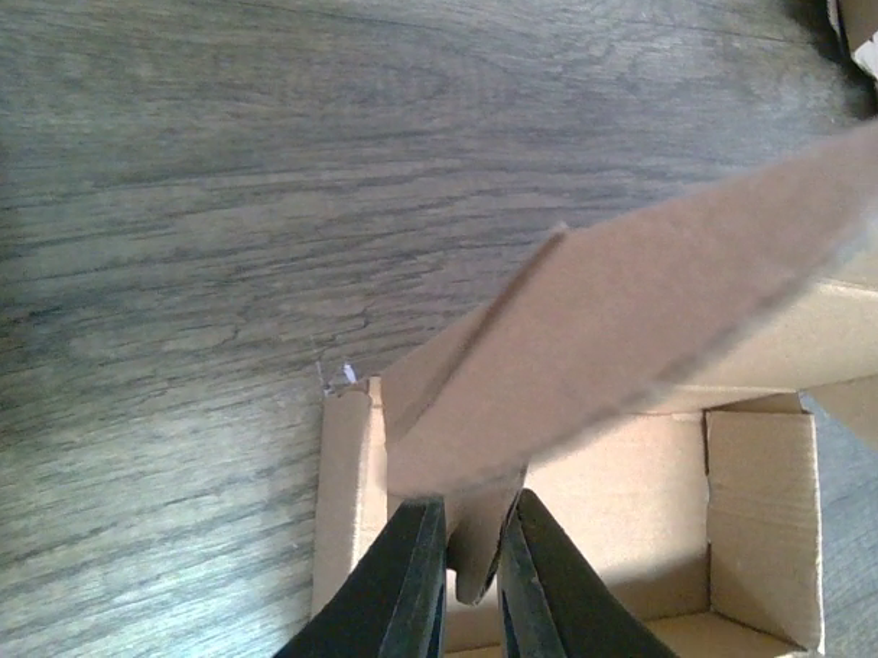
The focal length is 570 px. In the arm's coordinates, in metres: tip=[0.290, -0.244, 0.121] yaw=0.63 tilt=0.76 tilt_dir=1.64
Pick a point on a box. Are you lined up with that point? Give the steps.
Box: pixel (874, 0)
Going straight down, the gripper lands at: (471, 522)
Error right in the picture ≈ 0.299 m
Error up in the picture ≈ 0.261 m
Picture right, in the arm's axes = (cos(yaw), sin(yaw)) = (cos(0.63), sin(0.63)) = (0.808, 0.589)
Picture up, in the arm's axes = (-sin(yaw), cos(yaw)) = (-0.589, 0.808)
Move = error right × picture right + error up × picture up = 0.299 × (0.808, 0.589) + 0.261 × (-0.589, 0.808) = (0.088, 0.387) m
Target = tip + move = (0.290, -0.244) + (0.088, 0.387) = (0.378, 0.143) m
Distance to move = √(0.088² + 0.387²) = 0.397 m
Lined up (within 0.02 m)? 0.397 ≥ 0.02, so no
